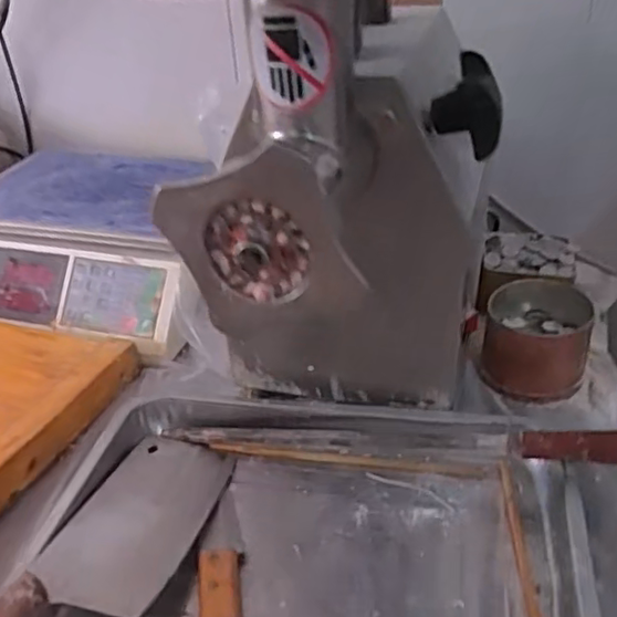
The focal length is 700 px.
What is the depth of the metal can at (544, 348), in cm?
66.8
